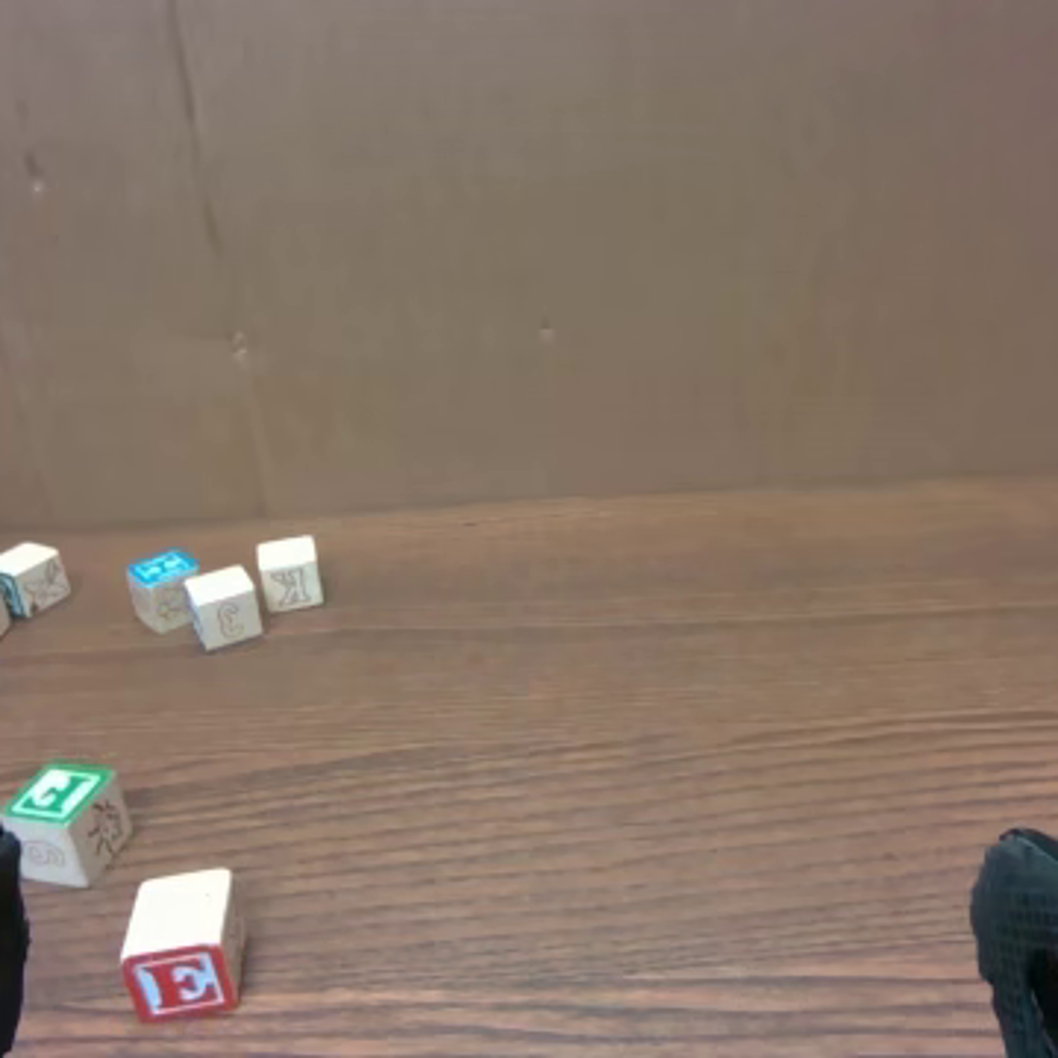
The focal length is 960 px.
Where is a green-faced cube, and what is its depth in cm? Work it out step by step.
Pixel: (69, 821)
Edges: (46, 768), (91, 883)
Apparent size = sqrt((91 - 46)^2 + (883 - 768)^2) = 123 px
Real size ≈ 4.6 cm
Depth = focal length * real size / apparent size = 960 * 4.6 / 123 = 35.9 cm
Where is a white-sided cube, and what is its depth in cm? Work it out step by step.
Pixel: (186, 938)
Edges: (120, 954), (245, 937)
Apparent size = sqrt((245 - 120)^2 + (954 - 937)^2) = 126 px
Real size ≈ 3.7 cm
Depth = focal length * real size / apparent size = 960 * 3.7 / 126 = 28.2 cm
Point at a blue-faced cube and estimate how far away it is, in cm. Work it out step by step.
Pixel: (160, 574)
Edges: (161, 553), (161, 630)
Apparent size = 630 - 553 = 77 px
Real size ≈ 4.1 cm
Depth = focal length * real size / apparent size = 960 * 4.1 / 77 = 51.1 cm
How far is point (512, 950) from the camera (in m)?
0.31
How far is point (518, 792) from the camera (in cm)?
37.9
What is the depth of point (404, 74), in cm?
52.5
